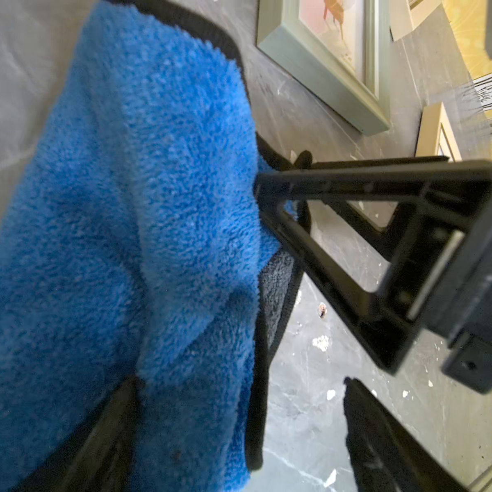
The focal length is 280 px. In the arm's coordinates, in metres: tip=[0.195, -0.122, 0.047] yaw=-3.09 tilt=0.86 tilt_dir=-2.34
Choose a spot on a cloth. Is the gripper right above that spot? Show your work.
Cloth: pixel (117, 233)
Going straight down, the gripper lands at: (179, 362)
Error right in the image ~ -0.033 m
Error up in the image ~ 0.053 m
Image right, in the arm's axes = (cos(yaw), sin(yaw)) = (cos(-3.09), sin(-3.09)) = (-0.999, -0.052)
Image up, in the arm's axes = (-sin(yaw), cos(yaw)) = (0.052, -0.999)
Move = error right * image right + error up * image up = -0.033 * (-0.999, -0.052) + 0.053 * (0.052, -0.999) = (0.036, -0.051) m
Goal = tip + move = (0.195, -0.122) + (0.036, -0.051) = (0.231, -0.173) m
Distance to move = sqrt(0.036**2 + (-0.051)**2) = 0.062 m
Lined up (within 0.02 m)? 0.062 >= 0.02, so no
